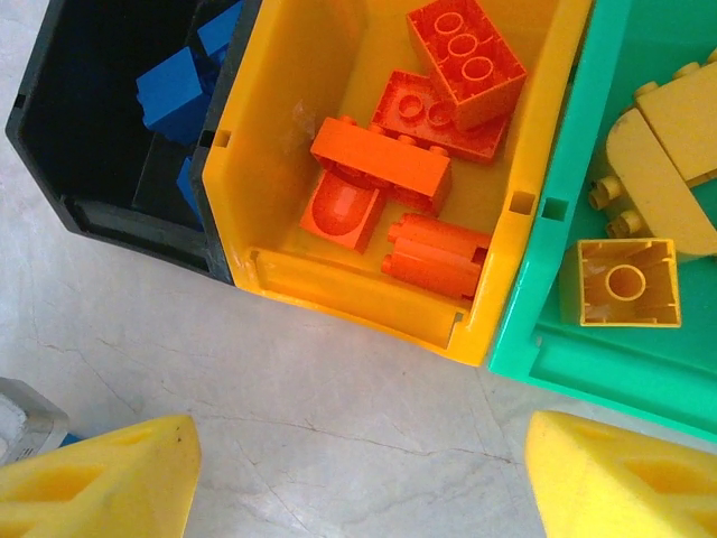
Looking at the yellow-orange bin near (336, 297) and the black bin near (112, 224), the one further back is the black bin.
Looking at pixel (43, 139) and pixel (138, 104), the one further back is pixel (138, 104).
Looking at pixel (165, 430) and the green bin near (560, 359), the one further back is the green bin near (560, 359).
